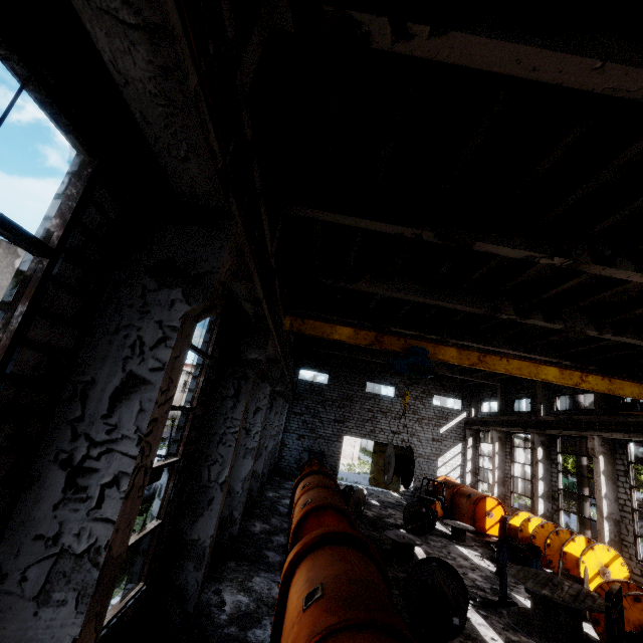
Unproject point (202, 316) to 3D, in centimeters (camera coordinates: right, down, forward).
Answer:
(-127, -5, 343)

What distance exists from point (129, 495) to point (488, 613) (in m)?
12.6

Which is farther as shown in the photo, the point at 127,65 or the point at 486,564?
the point at 486,564

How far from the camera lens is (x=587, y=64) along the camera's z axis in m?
4.59

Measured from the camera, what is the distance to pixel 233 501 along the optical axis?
1062 centimetres

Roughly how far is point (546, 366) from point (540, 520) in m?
8.21

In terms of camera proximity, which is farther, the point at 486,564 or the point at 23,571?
the point at 486,564

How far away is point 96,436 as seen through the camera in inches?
108

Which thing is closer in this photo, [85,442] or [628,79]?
[85,442]

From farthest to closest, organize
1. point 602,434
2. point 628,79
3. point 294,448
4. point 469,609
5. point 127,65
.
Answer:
point 294,448 → point 602,434 → point 469,609 → point 628,79 → point 127,65

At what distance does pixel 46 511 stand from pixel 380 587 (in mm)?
5560

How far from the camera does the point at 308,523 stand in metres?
10.1

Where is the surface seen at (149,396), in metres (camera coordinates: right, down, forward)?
(-1.54, 0.67, 2.88)

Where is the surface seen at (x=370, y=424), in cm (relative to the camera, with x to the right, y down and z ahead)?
(441, 932, 2911)

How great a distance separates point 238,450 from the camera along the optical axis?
436 inches

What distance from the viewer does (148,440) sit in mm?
2877

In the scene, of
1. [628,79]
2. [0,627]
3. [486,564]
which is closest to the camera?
[0,627]

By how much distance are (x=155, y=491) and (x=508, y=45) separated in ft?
55.3

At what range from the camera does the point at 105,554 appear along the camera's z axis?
99.7 inches

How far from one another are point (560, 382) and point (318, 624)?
46.4ft

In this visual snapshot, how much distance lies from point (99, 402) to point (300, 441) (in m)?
27.4

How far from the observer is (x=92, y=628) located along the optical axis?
2.55 m

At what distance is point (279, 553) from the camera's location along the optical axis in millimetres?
11492
